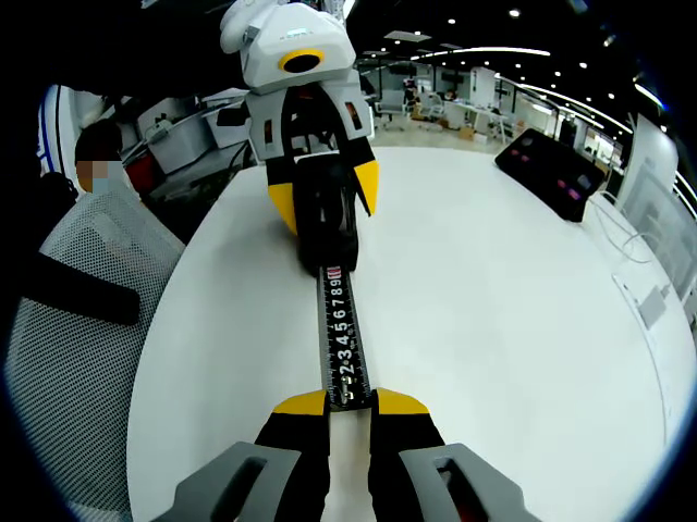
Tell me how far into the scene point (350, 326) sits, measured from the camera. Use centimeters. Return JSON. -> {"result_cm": 14.9}
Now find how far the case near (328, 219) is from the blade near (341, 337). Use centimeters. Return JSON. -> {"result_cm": 8.9}
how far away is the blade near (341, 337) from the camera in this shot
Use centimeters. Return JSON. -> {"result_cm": 14.3}
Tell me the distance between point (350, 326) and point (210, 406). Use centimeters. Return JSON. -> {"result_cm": 11.8}
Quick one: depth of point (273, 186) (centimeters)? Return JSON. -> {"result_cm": 17.6}
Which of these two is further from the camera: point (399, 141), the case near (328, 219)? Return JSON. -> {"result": "point (399, 141)"}
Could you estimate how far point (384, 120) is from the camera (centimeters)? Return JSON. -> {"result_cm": 342.6}
